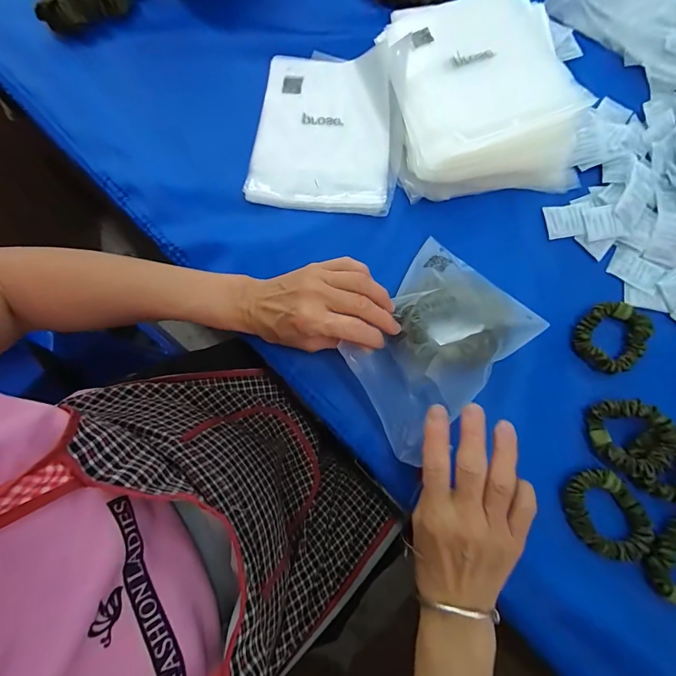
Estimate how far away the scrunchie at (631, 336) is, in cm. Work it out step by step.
Opposite edges: (571, 334), (653, 334)
Real size ≈ 7.4 cm
Size in the image = 653 − 571 = 82 px
Focal length ≈ 380 px
Depth = focal length × real size ÷ size in the image = 380 × 7.4 ÷ 82 = 34.3 cm
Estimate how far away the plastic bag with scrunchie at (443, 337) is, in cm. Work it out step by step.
Opposite edges: (528, 308), (393, 454)
Real size ≈ 16.9 cm
Size in the image = √((528 − 393)² + (454 − 308)²) = 199 px
Depth = focal length × real size ÷ size in the image = 380 × 16.9 ÷ 199 = 32.3 cm
